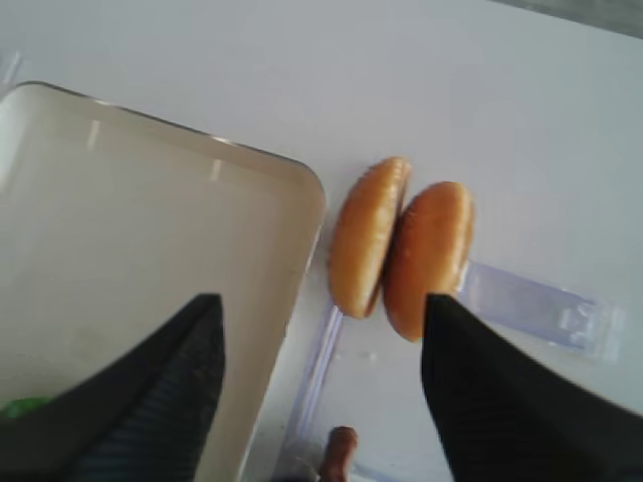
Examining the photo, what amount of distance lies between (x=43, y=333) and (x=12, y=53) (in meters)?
0.212

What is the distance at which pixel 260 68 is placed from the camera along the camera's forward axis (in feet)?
1.186

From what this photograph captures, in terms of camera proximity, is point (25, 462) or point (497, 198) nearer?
point (25, 462)

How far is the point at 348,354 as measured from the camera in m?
0.325

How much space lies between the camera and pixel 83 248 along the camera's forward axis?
35.0 cm

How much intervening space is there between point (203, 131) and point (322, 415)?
0.214m

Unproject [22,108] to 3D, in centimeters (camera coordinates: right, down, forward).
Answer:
(-22.4, -8.6, 36.6)

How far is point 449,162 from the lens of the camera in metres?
0.342

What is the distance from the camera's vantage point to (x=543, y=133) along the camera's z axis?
34.1cm

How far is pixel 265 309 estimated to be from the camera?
333 mm

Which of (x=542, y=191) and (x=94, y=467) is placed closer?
(x=94, y=467)

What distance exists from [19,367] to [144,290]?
4.02 inches

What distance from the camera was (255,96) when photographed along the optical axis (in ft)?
1.176

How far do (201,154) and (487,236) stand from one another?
20.8 cm

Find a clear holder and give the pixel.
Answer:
(532, 302)

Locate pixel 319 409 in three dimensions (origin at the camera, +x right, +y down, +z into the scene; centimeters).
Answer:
(-0.3, 12.0, 32.2)

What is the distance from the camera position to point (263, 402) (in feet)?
1.064
